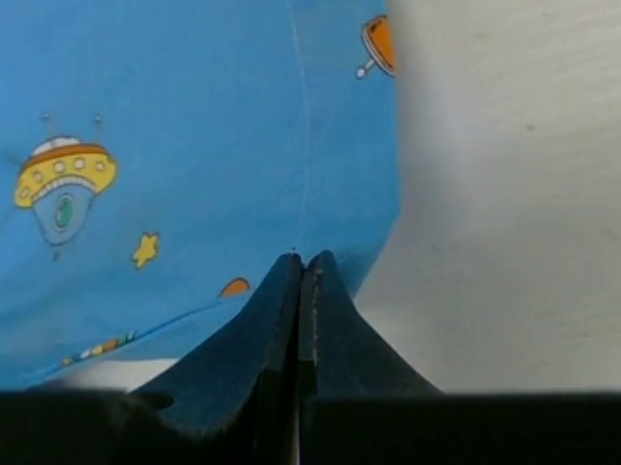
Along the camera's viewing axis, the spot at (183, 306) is 25.1cm out.
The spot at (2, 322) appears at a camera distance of 29.0cm.
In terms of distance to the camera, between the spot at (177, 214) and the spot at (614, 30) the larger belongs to the spot at (177, 214).
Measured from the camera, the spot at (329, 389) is 8.0cm away.
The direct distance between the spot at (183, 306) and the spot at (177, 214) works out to 3.3cm.
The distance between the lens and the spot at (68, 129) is 25.4cm.
